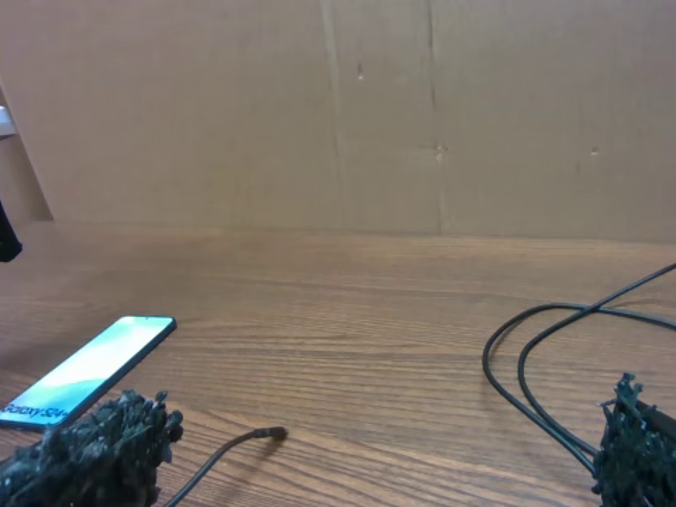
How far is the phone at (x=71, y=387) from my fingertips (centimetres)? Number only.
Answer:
44
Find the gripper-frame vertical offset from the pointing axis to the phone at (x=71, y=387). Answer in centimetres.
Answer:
down 21
